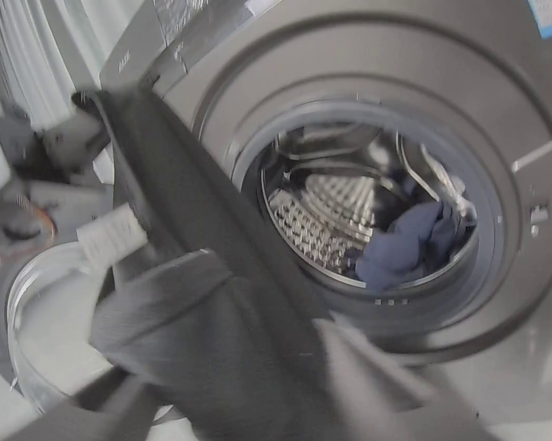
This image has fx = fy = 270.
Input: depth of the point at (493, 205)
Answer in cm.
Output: 20.2cm
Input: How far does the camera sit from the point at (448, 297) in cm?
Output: 29.3cm
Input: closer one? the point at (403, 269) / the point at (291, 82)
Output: the point at (291, 82)
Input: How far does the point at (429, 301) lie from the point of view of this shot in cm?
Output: 33.8cm
